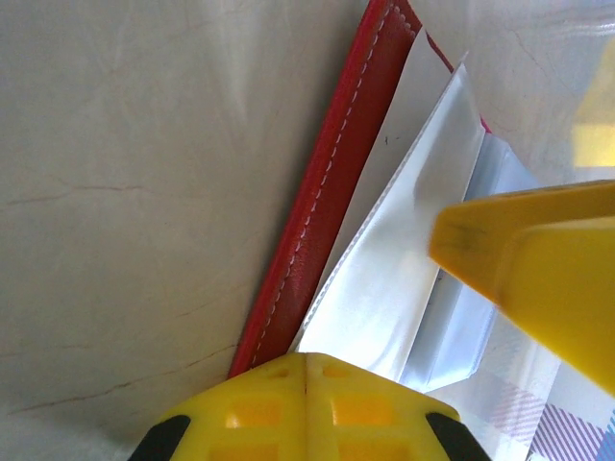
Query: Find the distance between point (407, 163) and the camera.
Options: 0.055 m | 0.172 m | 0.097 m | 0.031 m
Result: 0.097 m
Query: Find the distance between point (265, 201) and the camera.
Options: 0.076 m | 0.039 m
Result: 0.076 m
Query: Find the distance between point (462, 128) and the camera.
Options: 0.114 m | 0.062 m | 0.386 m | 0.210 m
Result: 0.114 m
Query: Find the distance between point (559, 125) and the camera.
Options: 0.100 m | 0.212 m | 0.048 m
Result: 0.212 m
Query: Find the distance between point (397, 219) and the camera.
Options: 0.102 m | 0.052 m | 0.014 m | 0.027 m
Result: 0.102 m
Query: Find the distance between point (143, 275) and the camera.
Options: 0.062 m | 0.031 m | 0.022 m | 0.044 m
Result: 0.062 m
